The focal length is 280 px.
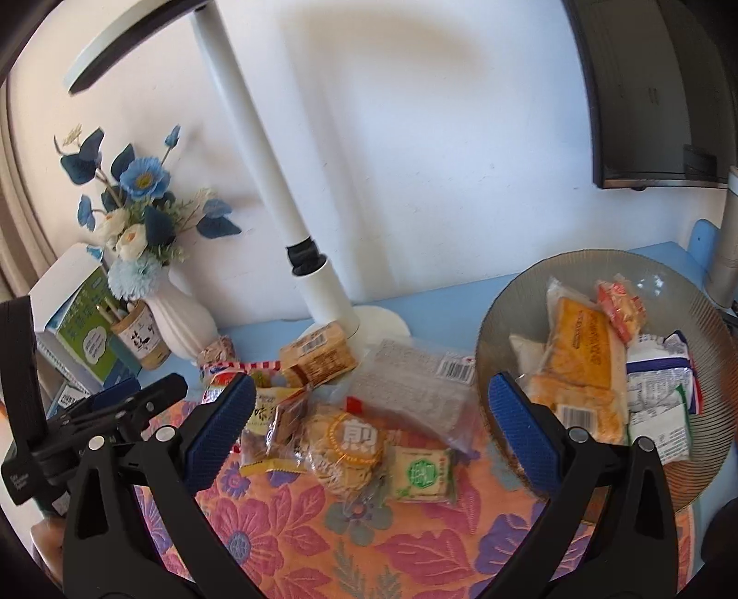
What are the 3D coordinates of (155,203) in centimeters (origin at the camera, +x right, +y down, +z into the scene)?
(-28.9, -12.2, 28.9)

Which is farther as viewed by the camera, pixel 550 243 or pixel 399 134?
pixel 550 243

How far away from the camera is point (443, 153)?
0.278 meters

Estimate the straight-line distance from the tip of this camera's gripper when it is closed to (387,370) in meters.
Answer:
0.134

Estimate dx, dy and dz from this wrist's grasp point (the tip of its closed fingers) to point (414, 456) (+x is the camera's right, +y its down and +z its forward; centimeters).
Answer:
(3.4, 8.9, 6.2)

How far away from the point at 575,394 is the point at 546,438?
0.376ft

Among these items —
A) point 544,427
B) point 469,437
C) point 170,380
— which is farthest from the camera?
point 469,437

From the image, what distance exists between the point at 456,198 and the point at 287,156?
0.202m

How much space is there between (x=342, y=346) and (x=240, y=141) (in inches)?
8.60

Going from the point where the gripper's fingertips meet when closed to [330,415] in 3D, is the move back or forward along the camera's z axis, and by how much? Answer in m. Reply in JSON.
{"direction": "forward", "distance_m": 0.094}

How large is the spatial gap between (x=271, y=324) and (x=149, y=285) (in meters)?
0.209

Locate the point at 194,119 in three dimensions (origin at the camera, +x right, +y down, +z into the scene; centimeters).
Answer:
(-21.7, -21.6, 25.2)

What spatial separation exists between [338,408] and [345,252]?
0.665 ft

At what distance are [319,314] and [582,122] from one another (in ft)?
1.313

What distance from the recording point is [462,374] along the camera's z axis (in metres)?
0.232

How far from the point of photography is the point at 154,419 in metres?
0.315

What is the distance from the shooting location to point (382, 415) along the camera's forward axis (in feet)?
0.755

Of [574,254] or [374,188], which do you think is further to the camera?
[374,188]

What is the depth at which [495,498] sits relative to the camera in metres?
0.159

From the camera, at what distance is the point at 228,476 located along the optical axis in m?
0.231

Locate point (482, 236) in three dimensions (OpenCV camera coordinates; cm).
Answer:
(14.3, -7.3, 33.5)

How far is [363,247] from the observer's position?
1.180 ft

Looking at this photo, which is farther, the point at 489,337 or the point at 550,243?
the point at 550,243

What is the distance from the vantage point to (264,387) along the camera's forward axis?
281 millimetres

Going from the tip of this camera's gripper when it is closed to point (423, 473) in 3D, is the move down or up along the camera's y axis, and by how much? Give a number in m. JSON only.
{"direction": "down", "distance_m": 0.099}

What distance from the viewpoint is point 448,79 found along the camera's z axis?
0.224 meters

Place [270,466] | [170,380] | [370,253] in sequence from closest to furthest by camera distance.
[170,380]
[270,466]
[370,253]
